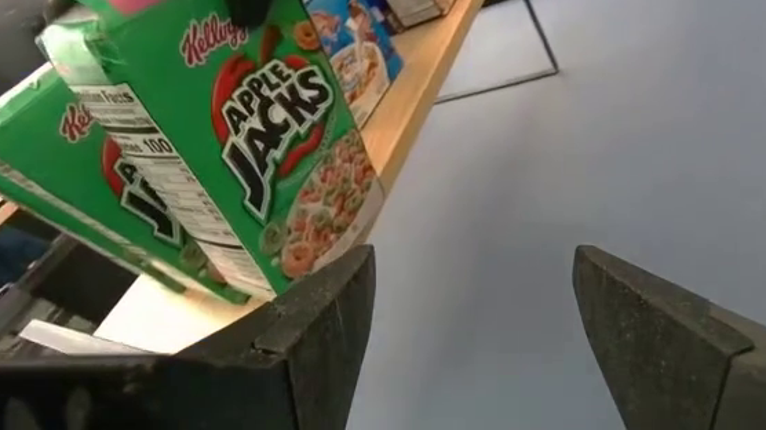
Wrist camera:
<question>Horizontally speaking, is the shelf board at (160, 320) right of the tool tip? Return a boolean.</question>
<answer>false</answer>
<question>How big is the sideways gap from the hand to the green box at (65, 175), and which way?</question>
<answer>left: 15.0 cm</answer>
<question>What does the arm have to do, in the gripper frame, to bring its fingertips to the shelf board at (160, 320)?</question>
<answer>left: 16.9 cm, down: 10.5 cm and forward: 11.7 cm</answer>
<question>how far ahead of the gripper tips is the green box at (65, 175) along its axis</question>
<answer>6.2 cm</answer>
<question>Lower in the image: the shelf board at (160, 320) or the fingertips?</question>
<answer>the shelf board at (160, 320)</answer>
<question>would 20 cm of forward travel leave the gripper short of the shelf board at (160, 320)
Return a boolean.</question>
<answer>false</answer>
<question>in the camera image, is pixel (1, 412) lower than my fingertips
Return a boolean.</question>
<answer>true</answer>
